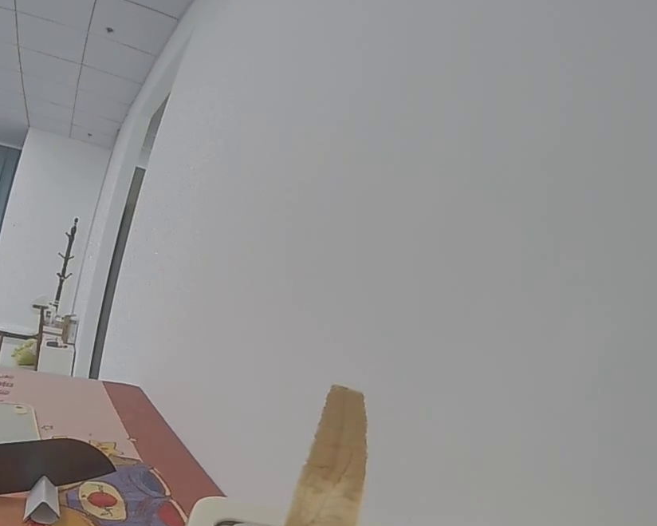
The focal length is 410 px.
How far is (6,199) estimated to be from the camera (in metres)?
4.79

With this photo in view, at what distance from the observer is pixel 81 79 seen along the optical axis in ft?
11.70

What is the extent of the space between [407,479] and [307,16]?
821mm

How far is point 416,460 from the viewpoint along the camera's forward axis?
301 mm

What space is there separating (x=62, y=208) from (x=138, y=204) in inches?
154.38

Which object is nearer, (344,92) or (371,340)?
(371,340)

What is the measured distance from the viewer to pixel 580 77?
0.30m

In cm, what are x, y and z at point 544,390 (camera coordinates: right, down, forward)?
(14.4, 7.7, 24.8)

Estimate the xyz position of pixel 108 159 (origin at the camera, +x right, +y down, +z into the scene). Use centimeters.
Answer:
(-278.9, -147.1, 507.3)

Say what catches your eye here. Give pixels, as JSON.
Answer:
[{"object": "bread", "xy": [319, 517]}]

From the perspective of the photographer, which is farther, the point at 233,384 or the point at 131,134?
the point at 131,134

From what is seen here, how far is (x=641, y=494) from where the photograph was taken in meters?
0.18

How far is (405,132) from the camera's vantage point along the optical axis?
0.45 meters

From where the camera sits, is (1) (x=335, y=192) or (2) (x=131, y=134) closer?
(1) (x=335, y=192)

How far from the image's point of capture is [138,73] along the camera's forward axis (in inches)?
137.66

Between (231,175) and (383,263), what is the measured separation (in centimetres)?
53.8

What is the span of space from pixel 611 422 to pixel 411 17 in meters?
0.50

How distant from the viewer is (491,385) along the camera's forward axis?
10.98 inches
